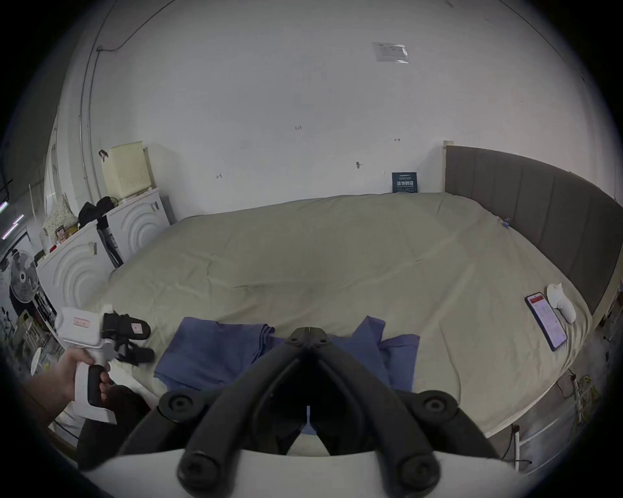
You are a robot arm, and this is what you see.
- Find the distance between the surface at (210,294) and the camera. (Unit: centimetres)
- Approx. 42.0 cm.
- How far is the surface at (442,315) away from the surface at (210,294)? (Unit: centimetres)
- Approx. 52.5 cm.
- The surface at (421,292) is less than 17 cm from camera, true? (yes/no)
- No.
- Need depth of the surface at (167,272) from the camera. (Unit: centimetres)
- Approx. 54.5 cm.
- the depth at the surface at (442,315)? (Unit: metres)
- Approx. 0.277 m.
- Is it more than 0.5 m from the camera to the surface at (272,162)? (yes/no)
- Yes.
